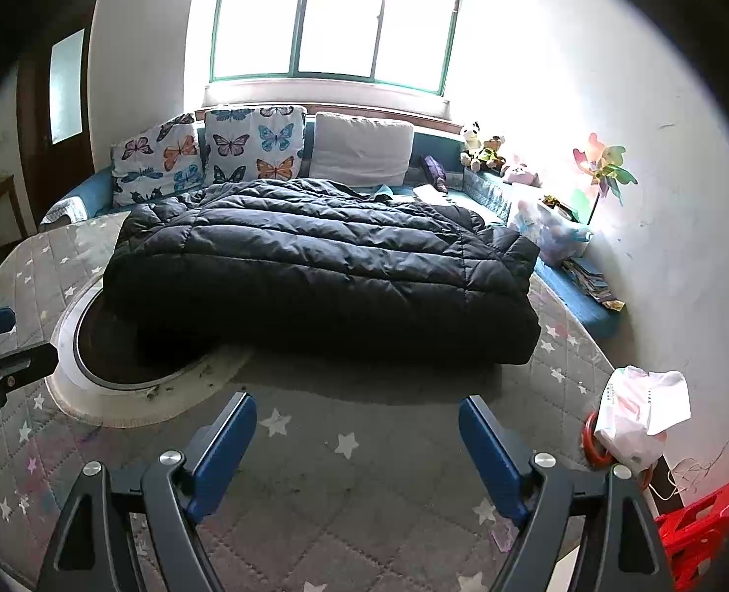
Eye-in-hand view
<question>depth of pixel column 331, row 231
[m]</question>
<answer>About 0.257 metres.</answer>
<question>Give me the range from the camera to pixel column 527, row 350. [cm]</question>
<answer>About 23.6 centimetres.</answer>
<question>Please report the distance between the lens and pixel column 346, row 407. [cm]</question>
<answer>About 21.2 centimetres.</answer>
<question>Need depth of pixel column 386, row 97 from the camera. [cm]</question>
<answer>About 214.7 centimetres.</answer>
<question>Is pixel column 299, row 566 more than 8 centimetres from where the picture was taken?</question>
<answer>Yes.</answer>
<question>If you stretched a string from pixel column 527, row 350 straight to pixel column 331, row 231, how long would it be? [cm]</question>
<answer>About 20.1 centimetres.</answer>
